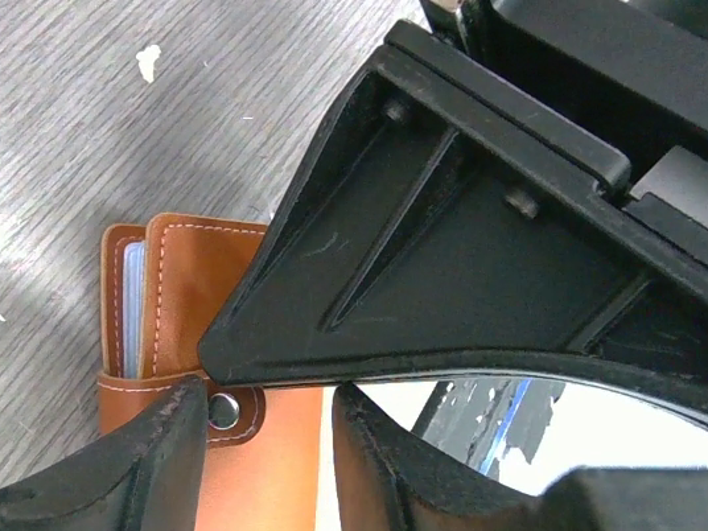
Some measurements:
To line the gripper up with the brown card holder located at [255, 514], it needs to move 0.003 m to the left.
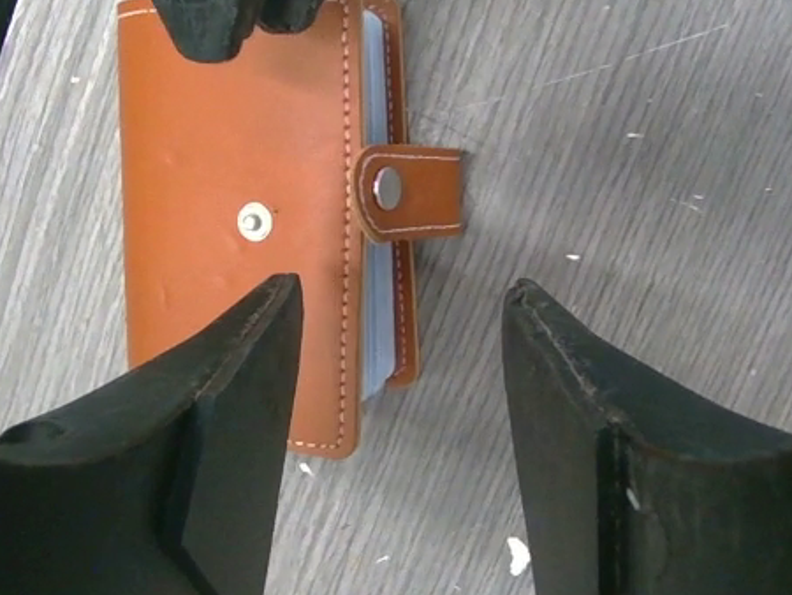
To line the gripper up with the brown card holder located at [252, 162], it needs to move 0.032 m to the left.
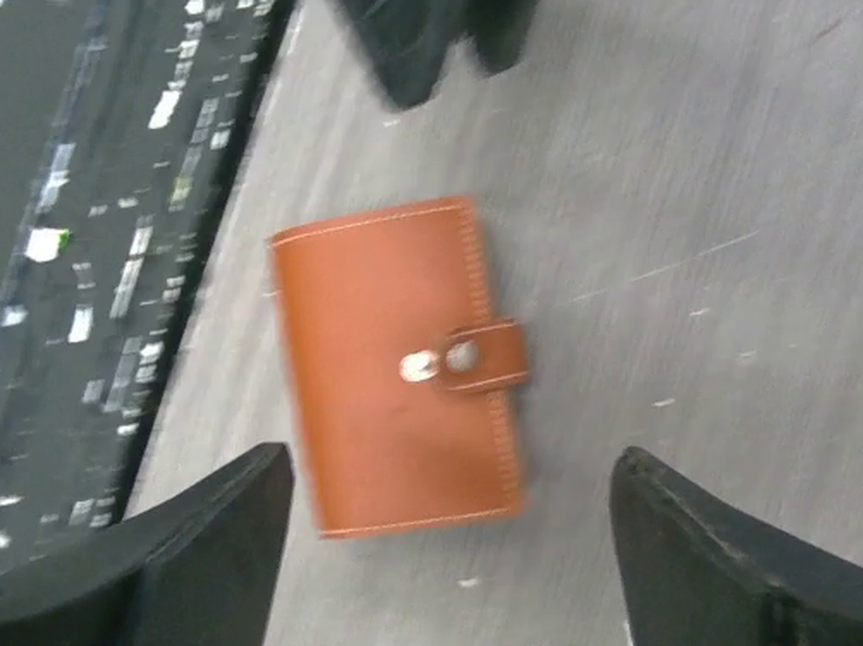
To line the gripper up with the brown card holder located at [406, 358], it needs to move 0.014 m to the left.
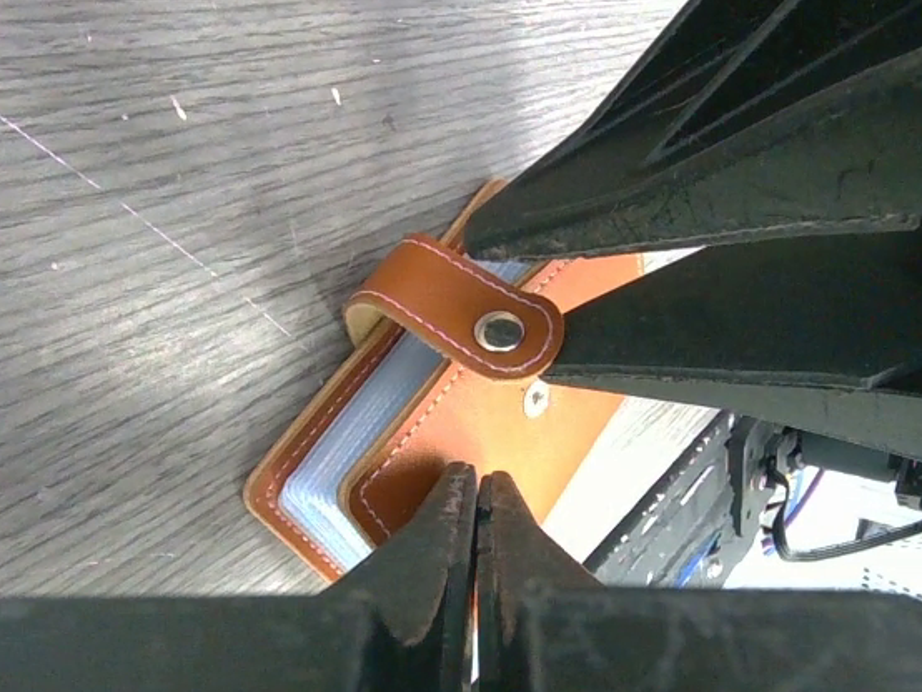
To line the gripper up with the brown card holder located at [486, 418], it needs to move 0.003 m to the right.
